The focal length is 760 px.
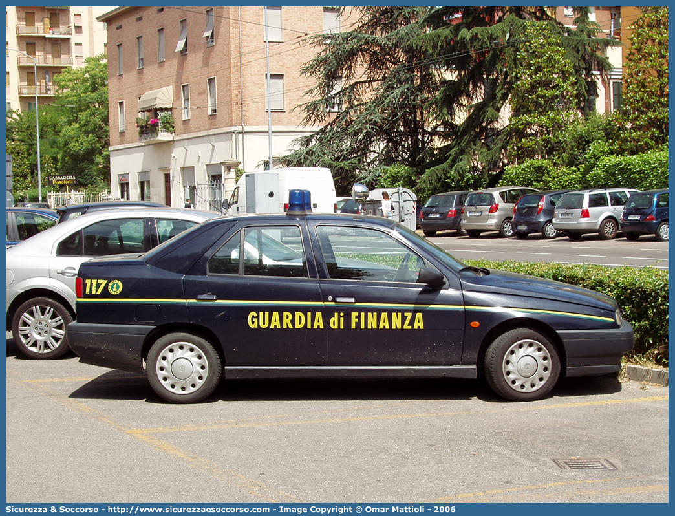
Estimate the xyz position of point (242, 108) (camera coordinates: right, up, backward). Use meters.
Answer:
(-5.51, 8.71, -44.41)

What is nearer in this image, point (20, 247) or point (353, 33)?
point (20, 247)

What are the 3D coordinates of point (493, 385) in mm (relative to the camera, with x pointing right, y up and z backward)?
(1324, -1078, -6469)

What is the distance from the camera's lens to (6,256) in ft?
28.1

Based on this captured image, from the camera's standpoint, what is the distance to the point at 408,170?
38031 mm

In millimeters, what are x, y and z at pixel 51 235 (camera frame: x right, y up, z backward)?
(-3288, 264, -8766)

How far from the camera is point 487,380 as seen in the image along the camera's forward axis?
663 centimetres

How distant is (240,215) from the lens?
6.94 meters

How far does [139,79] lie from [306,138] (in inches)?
707

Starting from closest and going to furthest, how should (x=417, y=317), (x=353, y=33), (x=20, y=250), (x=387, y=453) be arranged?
(x=387, y=453)
(x=417, y=317)
(x=20, y=250)
(x=353, y=33)

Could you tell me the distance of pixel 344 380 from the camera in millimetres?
7535

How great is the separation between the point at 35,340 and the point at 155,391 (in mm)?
2656

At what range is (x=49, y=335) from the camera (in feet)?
28.1

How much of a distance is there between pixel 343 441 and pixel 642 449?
2.09m

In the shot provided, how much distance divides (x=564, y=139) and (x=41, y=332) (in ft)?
89.8

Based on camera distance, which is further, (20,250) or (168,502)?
(20,250)

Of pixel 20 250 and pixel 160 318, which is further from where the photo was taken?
pixel 20 250

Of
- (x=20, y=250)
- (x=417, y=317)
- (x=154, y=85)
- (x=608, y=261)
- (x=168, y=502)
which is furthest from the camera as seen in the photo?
(x=154, y=85)

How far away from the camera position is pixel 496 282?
6.61m

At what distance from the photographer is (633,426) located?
5840 millimetres

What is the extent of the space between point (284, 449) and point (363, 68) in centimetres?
4041

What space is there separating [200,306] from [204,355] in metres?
0.43

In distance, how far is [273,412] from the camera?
20.8 feet
